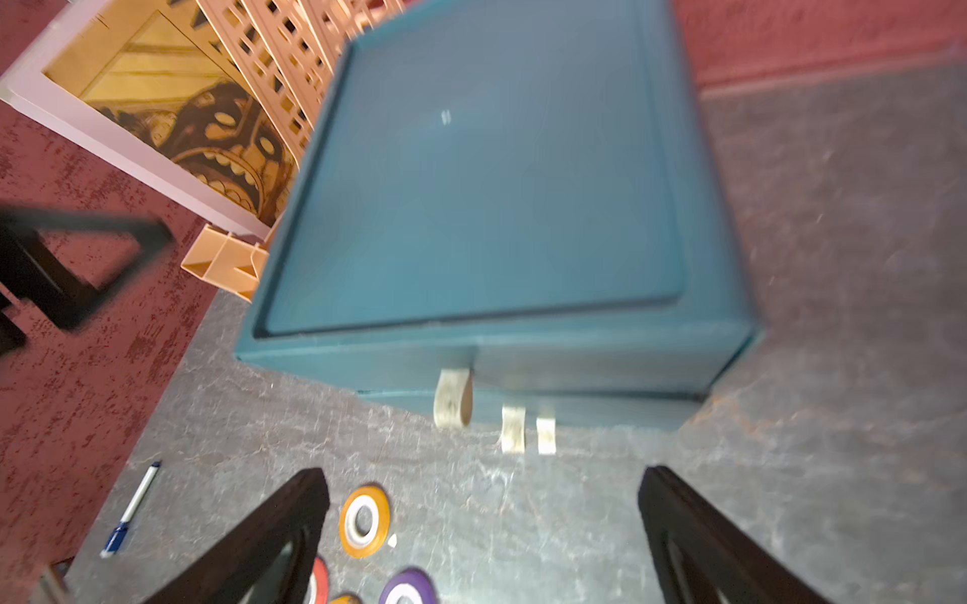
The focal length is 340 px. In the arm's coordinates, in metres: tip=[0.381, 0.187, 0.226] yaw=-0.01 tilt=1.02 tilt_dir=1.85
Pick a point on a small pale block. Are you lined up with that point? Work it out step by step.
Small pale block: pixel (511, 433)
Spot straight below the gripper: (592, 493)
Error right in the picture ≈ -0.023 m
Error up in the picture ≈ 0.028 m
Picture right, in the arm's axes = (cos(yaw), sin(yaw)) = (cos(-0.01), sin(-0.01)) = (1.000, -0.010)
Picture up, in the arm's axes = (-sin(yaw), cos(yaw)) = (0.010, 1.000)
Move = error right × picture right + error up × picture up = -0.023 × (1.000, -0.010) + 0.028 × (0.010, 1.000) = (-0.023, 0.028) m
Goal = tip + move = (0.381, 0.187) + (-0.023, 0.028) = (0.358, 0.215) m
Distance to move = √((-0.023)² + 0.028²) = 0.036 m
Lined up (within 0.02 m)? 0.036 ≥ 0.02, so no
